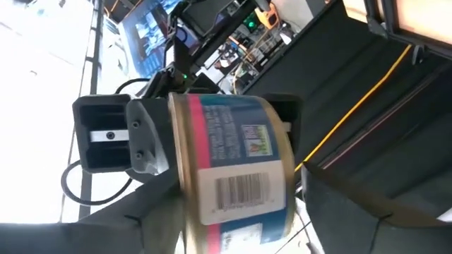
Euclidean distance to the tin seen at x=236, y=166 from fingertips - 2.6 cm
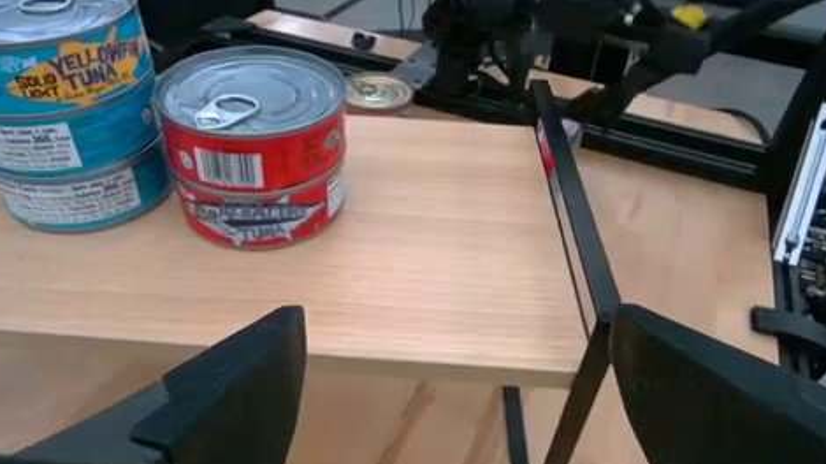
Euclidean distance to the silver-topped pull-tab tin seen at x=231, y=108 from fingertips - 18.2 cm
